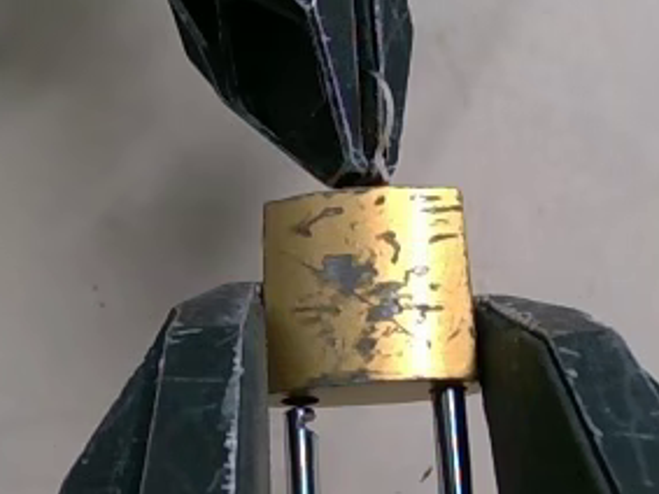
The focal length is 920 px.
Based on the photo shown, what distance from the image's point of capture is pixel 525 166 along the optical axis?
0.242 metres

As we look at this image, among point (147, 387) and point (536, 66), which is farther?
point (536, 66)

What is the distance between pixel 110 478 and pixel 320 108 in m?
0.061

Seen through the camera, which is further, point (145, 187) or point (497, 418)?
point (145, 187)

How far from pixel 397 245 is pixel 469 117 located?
140 mm

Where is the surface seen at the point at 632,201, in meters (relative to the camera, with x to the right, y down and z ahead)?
(0.083, -0.012, 0.256)

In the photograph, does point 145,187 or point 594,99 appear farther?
point 594,99

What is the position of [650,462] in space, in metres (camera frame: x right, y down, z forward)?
(0.024, 0.016, 0.069)

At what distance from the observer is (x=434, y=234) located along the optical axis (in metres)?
0.111

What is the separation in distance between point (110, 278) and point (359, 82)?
73mm

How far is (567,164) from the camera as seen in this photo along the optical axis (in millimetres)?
251

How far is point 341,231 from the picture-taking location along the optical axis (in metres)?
0.111

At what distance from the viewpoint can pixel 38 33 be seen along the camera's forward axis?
0.630 feet

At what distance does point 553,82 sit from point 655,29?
0.066 meters

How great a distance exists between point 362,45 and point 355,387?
0.146 ft

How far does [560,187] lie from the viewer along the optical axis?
0.245 meters

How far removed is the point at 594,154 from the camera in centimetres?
25.8

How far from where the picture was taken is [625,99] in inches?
10.97

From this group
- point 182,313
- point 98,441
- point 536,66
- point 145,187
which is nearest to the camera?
point 98,441

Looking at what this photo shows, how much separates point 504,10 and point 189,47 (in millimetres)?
169

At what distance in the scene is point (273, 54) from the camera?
0.393ft

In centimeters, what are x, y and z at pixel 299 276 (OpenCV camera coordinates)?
(-0.4, 0.3, 11.0)

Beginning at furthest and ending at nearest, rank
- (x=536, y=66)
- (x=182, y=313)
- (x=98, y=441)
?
(x=536, y=66) → (x=182, y=313) → (x=98, y=441)
